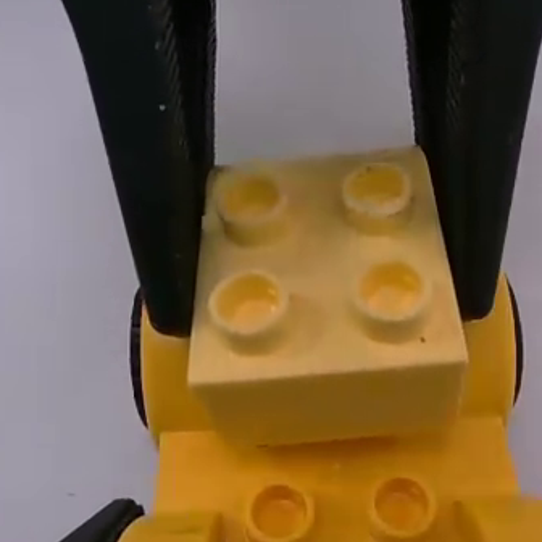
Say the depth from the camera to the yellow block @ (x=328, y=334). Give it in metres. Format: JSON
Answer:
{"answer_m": 0.078}
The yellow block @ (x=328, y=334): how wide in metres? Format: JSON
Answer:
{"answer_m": 0.033}
